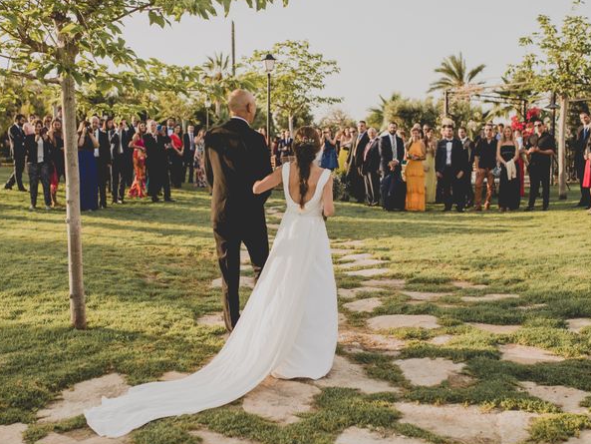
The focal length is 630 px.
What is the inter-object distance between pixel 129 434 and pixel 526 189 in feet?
66.5

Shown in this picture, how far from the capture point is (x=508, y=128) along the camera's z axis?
15014mm

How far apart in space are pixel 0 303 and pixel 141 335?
2.08 m

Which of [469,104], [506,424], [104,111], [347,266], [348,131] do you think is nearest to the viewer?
[506,424]

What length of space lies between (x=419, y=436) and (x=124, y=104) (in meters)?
4.53

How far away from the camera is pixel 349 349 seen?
5.26 m

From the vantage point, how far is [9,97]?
19.2 feet

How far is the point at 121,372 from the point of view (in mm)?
4702

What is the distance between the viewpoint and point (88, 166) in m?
14.3

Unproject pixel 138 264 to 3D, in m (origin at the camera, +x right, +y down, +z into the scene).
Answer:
(-2.23, 0.61, 8.89)

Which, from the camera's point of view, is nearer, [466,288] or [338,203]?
[466,288]

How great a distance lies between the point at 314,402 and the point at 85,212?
11594 mm

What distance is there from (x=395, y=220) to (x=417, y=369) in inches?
369

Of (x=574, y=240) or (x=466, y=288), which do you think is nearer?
(x=466, y=288)

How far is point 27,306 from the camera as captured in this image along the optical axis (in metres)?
6.52

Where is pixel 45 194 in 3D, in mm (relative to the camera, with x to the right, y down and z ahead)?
(-5825, -650, 14580)

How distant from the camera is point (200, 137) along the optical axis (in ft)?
72.9

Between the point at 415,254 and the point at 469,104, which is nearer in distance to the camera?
the point at 415,254

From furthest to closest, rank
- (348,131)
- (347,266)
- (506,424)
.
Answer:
(348,131) → (347,266) → (506,424)

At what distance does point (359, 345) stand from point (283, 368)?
0.95 m

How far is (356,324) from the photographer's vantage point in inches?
238

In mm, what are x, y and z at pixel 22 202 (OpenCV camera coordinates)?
(-6763, -494, 15508)

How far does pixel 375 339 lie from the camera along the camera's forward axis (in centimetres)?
554
